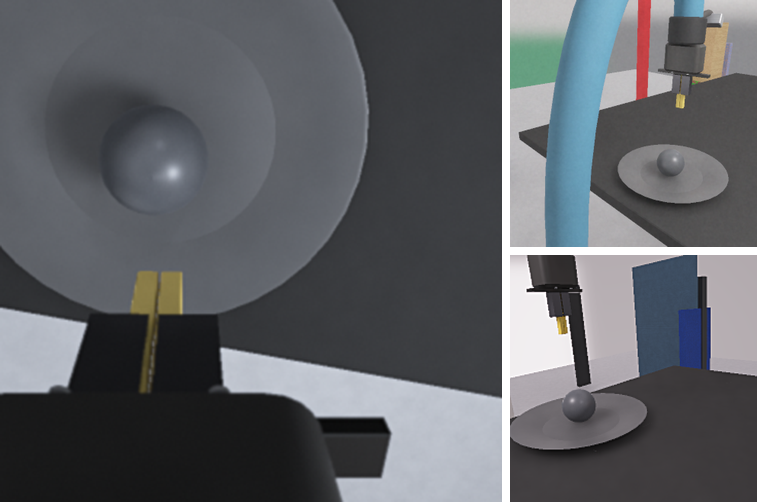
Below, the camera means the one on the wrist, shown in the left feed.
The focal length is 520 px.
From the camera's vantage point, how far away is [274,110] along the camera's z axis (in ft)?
1.115

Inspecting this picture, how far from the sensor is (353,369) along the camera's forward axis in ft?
1.468

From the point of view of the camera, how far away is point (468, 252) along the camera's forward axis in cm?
40.7

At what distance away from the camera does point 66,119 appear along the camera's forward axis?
32.8 cm

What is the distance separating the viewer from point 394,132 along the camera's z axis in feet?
1.179

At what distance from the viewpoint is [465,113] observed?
35.9cm

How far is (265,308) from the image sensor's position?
413 millimetres

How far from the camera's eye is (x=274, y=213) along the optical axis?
36.7 centimetres

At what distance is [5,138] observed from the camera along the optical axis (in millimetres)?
322
